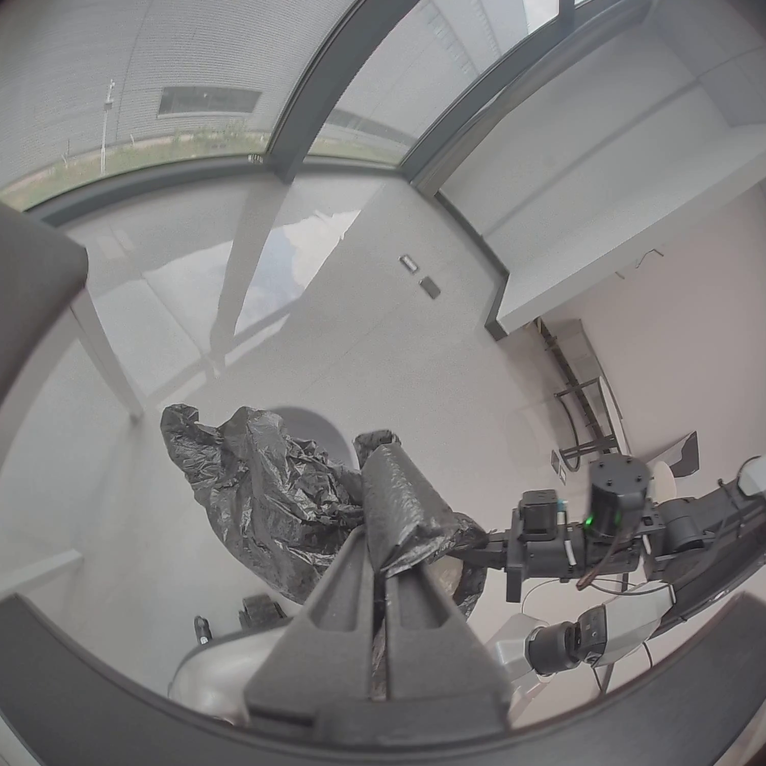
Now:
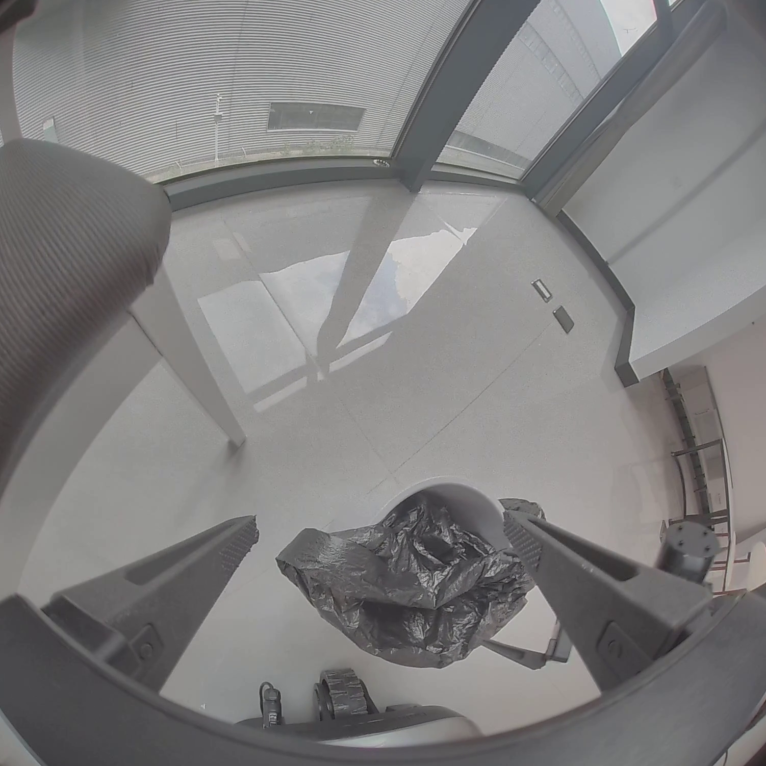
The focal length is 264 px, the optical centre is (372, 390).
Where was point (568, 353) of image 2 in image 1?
[435, 316]
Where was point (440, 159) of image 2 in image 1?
[313, 150]
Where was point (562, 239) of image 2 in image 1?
[439, 217]
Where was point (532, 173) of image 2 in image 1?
[411, 158]
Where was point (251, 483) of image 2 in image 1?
[153, 449]
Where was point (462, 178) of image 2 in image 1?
[337, 167]
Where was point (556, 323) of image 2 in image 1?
[423, 291]
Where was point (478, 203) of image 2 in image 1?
[352, 189]
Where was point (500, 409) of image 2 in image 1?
[365, 366]
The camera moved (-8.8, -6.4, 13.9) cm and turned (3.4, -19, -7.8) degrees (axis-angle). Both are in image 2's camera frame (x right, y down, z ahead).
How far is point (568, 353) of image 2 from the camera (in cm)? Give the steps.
Same point in image 1: (435, 316)
Lens distortion: too large to triangulate
Depth ≈ 95.9 cm
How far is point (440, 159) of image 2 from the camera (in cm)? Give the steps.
Same point in image 1: (313, 150)
Lens distortion: too large to triangulate
Depth ≈ 105.1 cm
